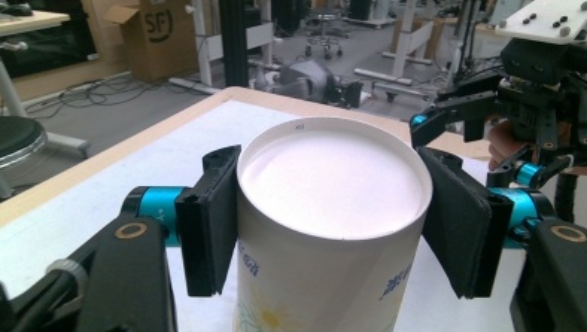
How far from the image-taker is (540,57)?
23.2 cm

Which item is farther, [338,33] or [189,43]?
[338,33]

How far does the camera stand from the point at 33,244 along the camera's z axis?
0.33m

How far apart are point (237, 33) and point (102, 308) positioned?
138.3 cm

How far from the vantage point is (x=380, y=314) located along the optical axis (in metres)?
0.09

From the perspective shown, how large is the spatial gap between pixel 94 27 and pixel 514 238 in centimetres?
281.4

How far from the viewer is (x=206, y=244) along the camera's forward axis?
77mm

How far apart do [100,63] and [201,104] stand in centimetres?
221.2

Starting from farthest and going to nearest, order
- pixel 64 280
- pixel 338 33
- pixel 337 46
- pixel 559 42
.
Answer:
pixel 338 33
pixel 337 46
pixel 559 42
pixel 64 280

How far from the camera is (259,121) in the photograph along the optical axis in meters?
0.57

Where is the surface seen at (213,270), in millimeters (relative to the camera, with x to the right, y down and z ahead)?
(-20, 26, 80)

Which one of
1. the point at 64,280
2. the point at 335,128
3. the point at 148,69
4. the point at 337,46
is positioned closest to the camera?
the point at 64,280

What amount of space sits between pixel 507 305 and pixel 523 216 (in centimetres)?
26.7

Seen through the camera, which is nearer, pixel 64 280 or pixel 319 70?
pixel 64 280

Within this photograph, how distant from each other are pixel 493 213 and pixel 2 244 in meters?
0.42

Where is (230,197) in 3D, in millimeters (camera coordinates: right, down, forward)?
(-17, 9, 90)

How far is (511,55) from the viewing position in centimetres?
24.8

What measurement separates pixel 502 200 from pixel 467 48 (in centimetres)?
198.5

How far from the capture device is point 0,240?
32.8cm

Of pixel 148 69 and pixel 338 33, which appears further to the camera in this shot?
pixel 338 33

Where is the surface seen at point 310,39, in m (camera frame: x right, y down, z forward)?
(0.192, -1.413, 3.586)

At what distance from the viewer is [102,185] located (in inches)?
16.11

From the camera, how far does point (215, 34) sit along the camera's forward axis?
2.11m
